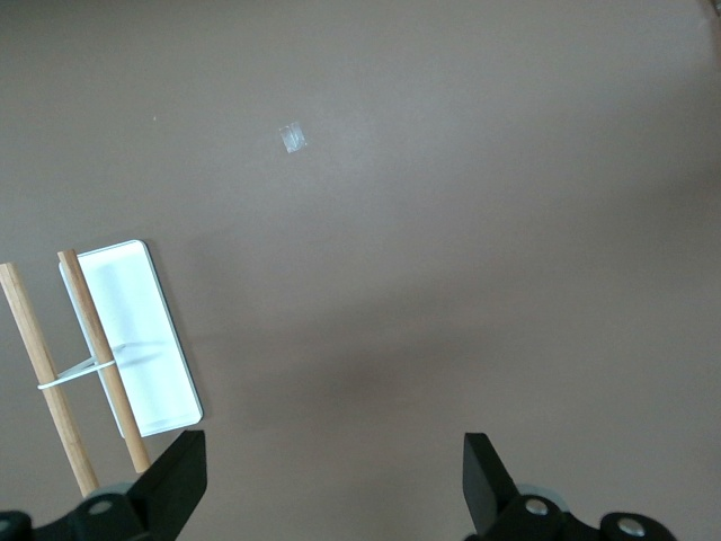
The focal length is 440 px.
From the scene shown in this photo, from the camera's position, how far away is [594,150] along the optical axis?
0.52m

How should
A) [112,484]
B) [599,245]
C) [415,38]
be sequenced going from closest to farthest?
[415,38] → [599,245] → [112,484]

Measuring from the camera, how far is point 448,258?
53.1 cm

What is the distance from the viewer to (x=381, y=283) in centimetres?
53.5

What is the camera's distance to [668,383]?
556 millimetres

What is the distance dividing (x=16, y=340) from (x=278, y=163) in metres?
0.40

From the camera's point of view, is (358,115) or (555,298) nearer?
(358,115)

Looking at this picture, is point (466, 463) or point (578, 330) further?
point (578, 330)

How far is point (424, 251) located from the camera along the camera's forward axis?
1.738ft

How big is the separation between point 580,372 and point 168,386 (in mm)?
523

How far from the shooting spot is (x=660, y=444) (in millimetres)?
568

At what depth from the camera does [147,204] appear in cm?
51.8

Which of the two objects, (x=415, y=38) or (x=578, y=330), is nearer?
(x=415, y=38)

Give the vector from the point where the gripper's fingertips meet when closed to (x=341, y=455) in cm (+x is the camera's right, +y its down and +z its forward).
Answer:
(-1.8, 17.2, 40.1)

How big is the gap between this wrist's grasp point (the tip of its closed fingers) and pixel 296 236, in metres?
0.38

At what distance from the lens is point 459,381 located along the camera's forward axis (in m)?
0.55

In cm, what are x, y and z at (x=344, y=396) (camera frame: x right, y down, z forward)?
(-2.5, 15.3, 55.4)

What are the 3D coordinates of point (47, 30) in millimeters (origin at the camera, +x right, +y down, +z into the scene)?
(-357, -276, 491)

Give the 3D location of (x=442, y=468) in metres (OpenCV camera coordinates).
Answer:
(0.102, 0.253, 0.569)

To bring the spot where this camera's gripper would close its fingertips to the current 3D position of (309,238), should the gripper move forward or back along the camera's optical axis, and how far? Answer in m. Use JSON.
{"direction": "forward", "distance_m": 0.362}

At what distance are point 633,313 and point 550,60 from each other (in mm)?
324

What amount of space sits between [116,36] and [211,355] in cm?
38.6

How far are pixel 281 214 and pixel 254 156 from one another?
75 mm

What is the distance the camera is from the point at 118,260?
52.5 cm

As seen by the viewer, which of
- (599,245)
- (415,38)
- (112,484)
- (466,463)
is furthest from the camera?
(112,484)

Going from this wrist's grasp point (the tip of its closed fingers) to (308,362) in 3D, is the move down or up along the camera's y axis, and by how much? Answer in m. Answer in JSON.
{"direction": "down", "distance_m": 0.047}

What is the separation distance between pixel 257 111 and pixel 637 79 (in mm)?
444
